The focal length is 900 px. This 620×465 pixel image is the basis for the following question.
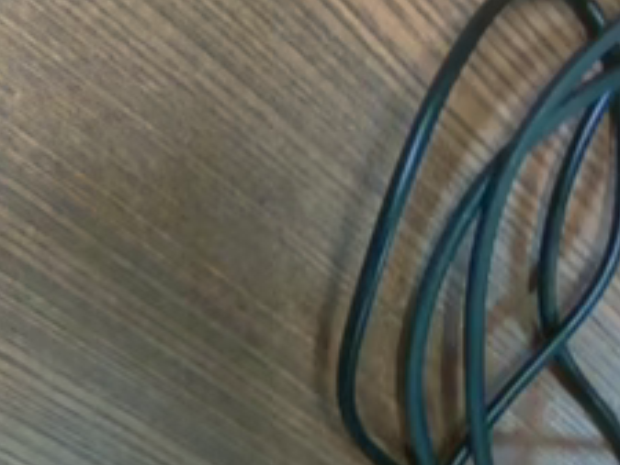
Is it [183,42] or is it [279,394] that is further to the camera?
[279,394]

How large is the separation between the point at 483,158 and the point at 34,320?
0.330 ft

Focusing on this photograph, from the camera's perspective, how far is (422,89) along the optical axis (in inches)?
7.54

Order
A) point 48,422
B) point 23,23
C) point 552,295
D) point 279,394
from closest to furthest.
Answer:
point 23,23 → point 48,422 → point 279,394 → point 552,295

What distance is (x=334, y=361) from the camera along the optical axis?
0.200 m

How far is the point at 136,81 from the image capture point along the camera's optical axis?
163 mm

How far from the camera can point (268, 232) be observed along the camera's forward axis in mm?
184

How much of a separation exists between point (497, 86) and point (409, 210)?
0.031 meters

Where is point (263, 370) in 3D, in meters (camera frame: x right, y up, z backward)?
(-0.010, -0.029, -0.192)

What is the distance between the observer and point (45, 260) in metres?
0.163

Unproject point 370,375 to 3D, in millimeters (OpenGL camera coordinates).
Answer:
(12, -32, -205)

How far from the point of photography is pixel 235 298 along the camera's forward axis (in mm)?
184

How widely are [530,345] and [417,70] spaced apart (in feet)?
0.242

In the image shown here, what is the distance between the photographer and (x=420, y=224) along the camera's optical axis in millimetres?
200

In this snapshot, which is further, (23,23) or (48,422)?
(48,422)

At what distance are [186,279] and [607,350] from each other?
111mm

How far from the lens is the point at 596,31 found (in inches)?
8.12

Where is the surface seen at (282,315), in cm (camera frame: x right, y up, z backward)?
(-0.6, -1.7, -19.1)

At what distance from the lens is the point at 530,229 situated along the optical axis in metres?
0.214

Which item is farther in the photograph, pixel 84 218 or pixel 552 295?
pixel 552 295

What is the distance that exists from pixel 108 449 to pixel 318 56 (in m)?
0.089

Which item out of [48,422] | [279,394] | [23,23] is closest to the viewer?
[23,23]

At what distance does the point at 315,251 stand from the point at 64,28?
0.069 metres
